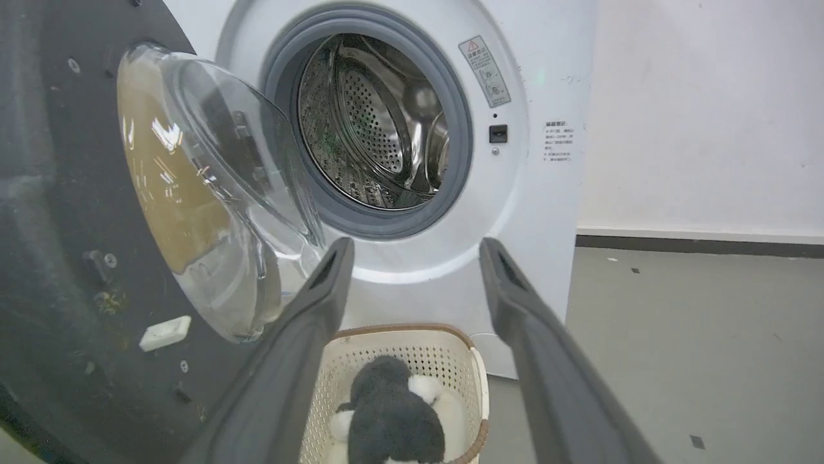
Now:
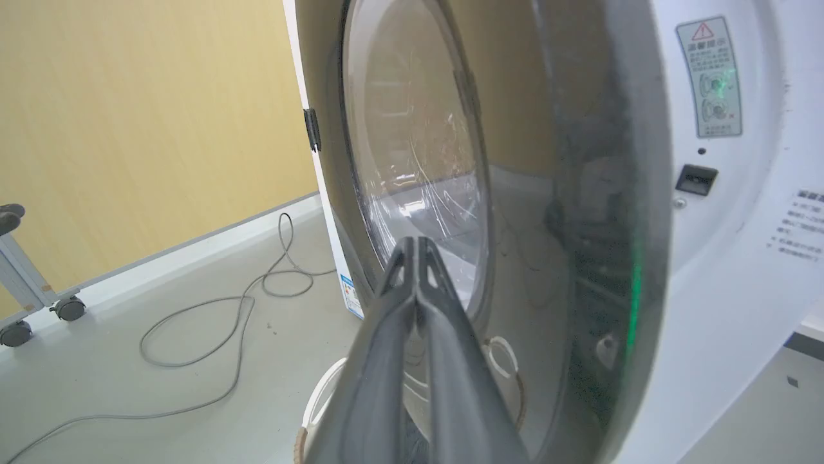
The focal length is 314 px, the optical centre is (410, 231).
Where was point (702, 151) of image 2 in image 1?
[495, 115]
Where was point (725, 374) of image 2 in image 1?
[560, 252]
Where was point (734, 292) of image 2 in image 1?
[541, 195]
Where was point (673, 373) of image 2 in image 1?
[533, 266]
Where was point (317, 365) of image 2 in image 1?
hidden
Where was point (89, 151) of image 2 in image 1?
out of view
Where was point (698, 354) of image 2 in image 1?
[540, 245]
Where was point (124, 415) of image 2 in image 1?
out of view
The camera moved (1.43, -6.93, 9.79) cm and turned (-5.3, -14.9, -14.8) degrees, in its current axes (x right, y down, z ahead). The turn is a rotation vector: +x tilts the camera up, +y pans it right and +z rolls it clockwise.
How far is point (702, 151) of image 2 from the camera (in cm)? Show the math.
Match in image 1: (495, 115)
Lens distortion: too large to triangulate
Depth by eye ~ 22.2 cm
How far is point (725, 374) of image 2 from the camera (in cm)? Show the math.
Match in image 1: (560, 252)
Lens distortion: too large to triangulate
Depth by eye ~ 26.0 cm
